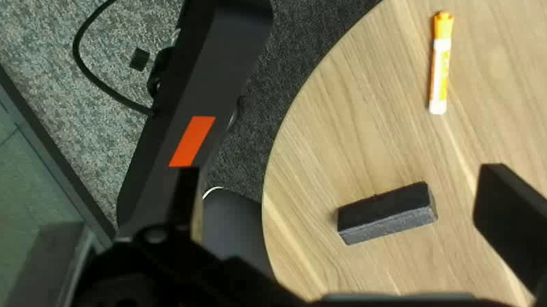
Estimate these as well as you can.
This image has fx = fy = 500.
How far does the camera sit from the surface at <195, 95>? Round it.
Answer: Approx. 10 inches
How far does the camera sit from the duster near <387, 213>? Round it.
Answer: Approx. 27 inches
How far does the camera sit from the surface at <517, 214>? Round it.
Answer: Approx. 6 inches
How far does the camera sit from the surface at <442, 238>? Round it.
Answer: Approx. 29 inches
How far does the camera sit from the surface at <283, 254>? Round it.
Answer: Approx. 32 inches
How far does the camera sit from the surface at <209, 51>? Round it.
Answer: Approx. 9 inches
